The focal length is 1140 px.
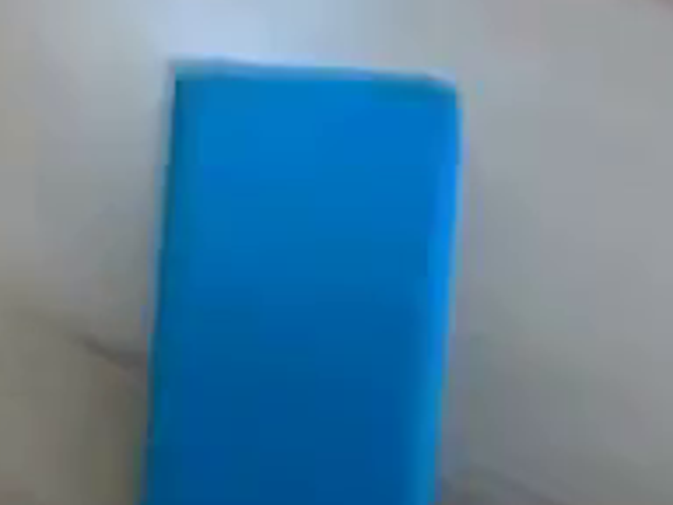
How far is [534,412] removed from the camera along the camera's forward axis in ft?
0.380

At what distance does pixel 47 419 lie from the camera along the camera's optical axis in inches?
4.44

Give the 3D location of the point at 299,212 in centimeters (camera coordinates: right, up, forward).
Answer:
(-0.4, 0.3, 10.1)

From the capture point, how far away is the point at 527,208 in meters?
0.117

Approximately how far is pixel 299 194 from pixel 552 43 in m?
0.033

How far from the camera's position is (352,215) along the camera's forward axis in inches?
3.98

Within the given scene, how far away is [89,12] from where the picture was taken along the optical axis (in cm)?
11.6

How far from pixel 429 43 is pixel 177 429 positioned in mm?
46

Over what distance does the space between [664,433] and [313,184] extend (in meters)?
0.044

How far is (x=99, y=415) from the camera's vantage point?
4.45 inches

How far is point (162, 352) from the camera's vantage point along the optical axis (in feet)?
0.325

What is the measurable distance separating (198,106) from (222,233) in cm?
1.1

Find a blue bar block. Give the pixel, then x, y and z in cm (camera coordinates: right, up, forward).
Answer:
(289, 478), at (-0.4, -2.0, 9.9)

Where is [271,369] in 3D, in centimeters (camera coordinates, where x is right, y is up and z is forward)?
(-0.6, -1.0, 9.9)

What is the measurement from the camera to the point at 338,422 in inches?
3.92
